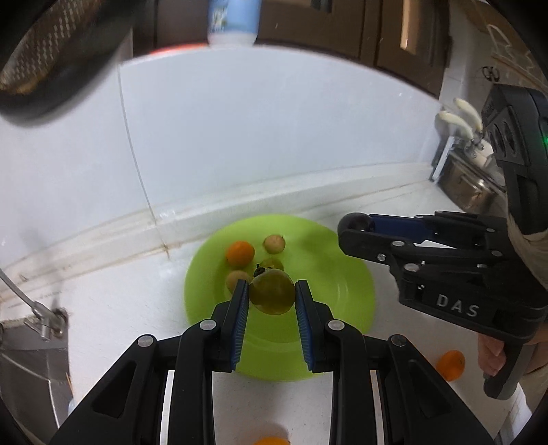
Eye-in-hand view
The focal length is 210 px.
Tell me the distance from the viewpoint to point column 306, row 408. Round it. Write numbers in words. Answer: Fifteen centimetres
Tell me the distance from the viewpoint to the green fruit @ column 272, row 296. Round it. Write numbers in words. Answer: Eleven centimetres
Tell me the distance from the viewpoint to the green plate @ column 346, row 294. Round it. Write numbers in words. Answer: Twenty-three centimetres
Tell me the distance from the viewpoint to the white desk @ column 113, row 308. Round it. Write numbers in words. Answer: Twenty centimetres
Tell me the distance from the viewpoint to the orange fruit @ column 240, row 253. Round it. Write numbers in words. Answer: Twenty-four centimetres
